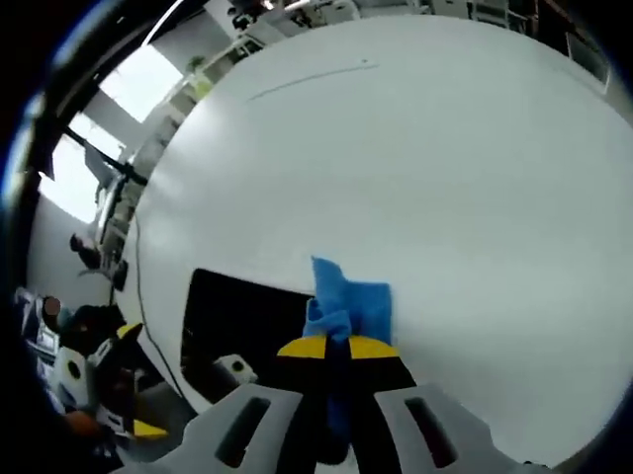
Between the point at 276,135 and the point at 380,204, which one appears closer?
the point at 380,204

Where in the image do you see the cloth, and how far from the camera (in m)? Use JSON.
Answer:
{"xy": [347, 303], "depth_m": 0.114}

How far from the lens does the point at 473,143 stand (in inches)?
6.27

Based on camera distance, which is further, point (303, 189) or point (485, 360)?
point (303, 189)

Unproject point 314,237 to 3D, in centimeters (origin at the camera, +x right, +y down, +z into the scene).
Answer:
(-1.1, -0.3, 18.8)

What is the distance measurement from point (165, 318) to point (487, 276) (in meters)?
0.41

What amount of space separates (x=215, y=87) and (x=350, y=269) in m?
0.95

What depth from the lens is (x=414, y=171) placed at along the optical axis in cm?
17.3

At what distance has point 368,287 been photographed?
0.404 ft

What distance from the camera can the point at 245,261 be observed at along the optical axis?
0.21 metres

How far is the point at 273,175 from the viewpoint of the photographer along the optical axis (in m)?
0.24

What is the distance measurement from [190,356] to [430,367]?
267 mm

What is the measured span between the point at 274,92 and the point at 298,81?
0.175 feet

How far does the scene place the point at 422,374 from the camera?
0.12 meters

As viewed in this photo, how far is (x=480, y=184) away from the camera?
0.15 m

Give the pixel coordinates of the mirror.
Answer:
(242, 320)

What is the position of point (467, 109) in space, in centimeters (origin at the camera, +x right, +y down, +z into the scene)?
(17.2, -16.2, 17.3)

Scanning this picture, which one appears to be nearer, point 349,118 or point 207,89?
point 349,118

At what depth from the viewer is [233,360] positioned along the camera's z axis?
171 mm
